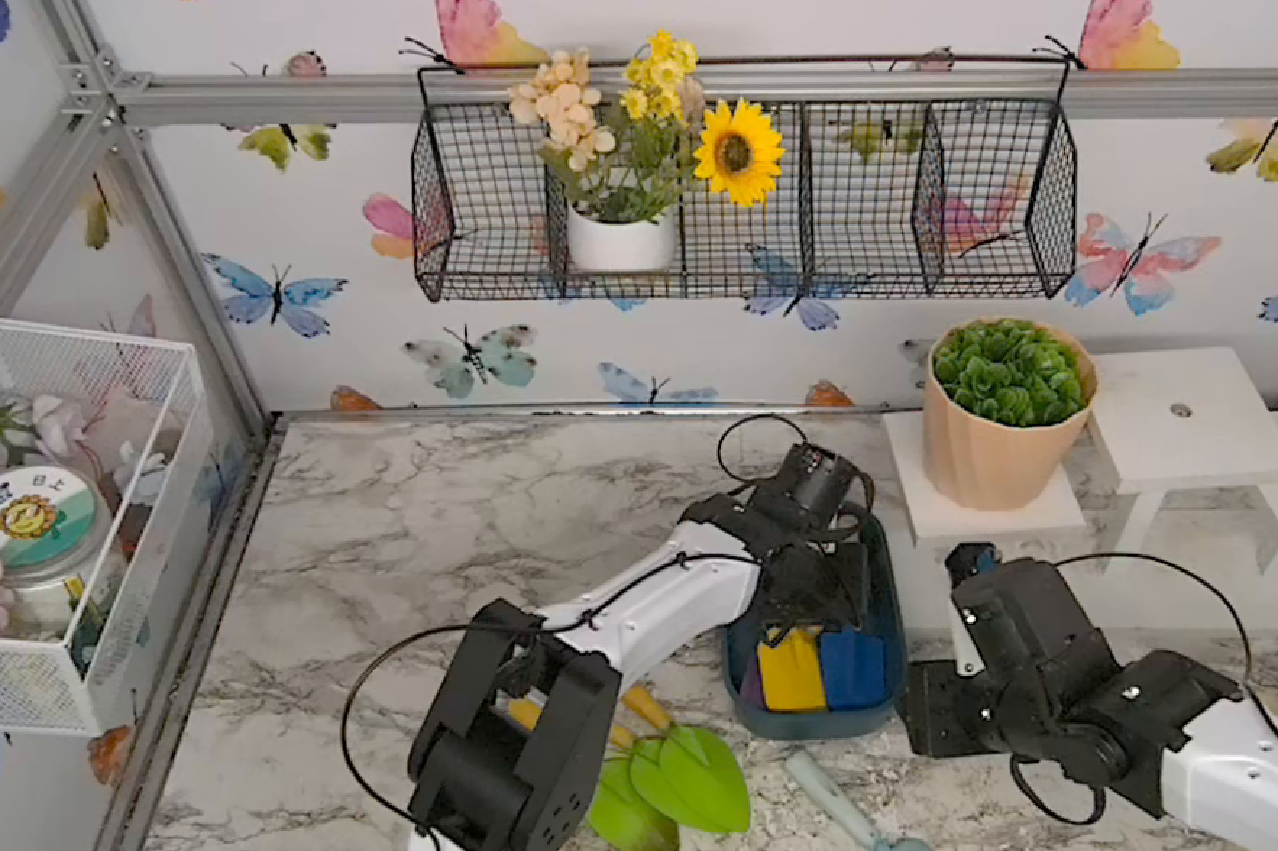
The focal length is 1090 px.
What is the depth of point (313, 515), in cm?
115.5
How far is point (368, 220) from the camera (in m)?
1.076
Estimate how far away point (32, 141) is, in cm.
89.8
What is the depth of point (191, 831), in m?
0.929
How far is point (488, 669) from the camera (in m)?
0.607
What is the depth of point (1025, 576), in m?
0.649
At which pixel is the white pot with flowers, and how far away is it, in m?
(640, 135), 0.874 m
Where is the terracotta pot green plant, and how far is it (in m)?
(1009, 398), 0.852 m
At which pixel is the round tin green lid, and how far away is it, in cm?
(48, 527), 66.4 cm
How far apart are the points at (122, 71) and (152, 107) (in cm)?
3.6
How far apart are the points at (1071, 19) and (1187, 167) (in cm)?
19.9
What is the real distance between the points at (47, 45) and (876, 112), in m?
0.687
